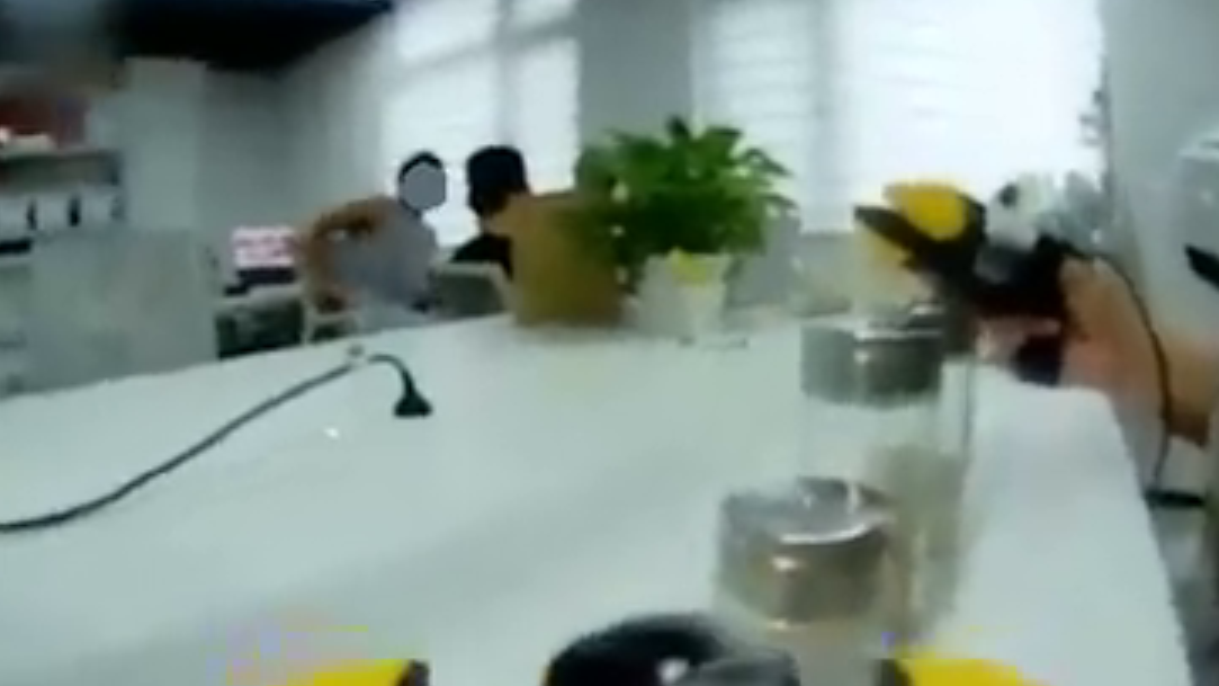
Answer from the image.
Is the breadth of the potted plant smaller than 25 cm?
Answer: No
What's the distance to the potted plant from the camera position? In centimeters, please.
Answer: 114.0 cm
